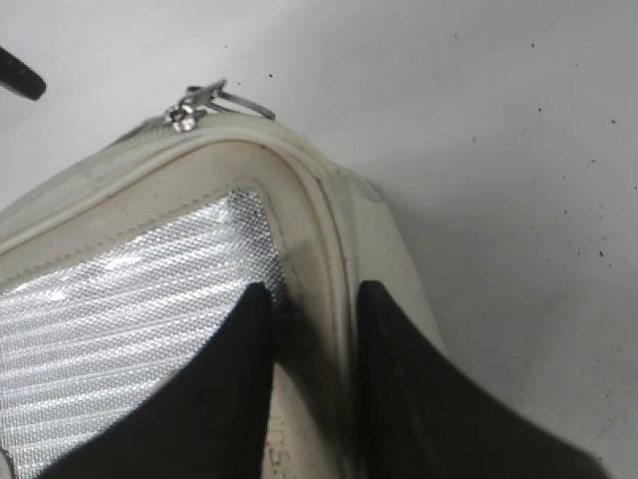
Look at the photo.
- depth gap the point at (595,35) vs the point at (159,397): 6 inches.
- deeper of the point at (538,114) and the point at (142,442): The point at (538,114).
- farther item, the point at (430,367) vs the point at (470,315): The point at (470,315).
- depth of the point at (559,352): 9 inches.
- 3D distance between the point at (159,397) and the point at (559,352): 8 inches.
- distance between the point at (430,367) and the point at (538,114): 7 inches.
